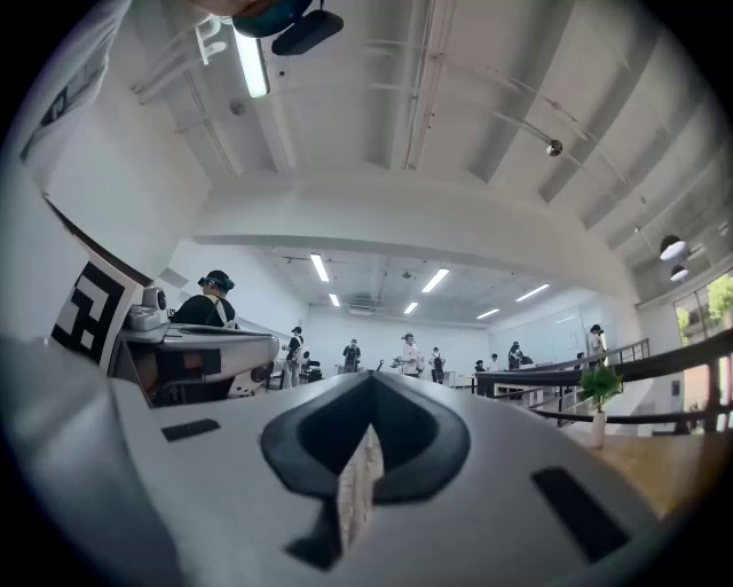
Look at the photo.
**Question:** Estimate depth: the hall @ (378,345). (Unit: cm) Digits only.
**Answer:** 614.2

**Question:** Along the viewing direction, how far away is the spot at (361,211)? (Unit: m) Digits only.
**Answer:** 1.799

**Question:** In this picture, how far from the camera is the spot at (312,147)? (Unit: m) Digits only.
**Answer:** 1.957

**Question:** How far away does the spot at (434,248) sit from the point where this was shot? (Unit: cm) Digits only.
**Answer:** 167.4

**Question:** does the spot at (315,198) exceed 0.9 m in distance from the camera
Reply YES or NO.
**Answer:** YES

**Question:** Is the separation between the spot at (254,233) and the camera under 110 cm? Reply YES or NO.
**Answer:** NO

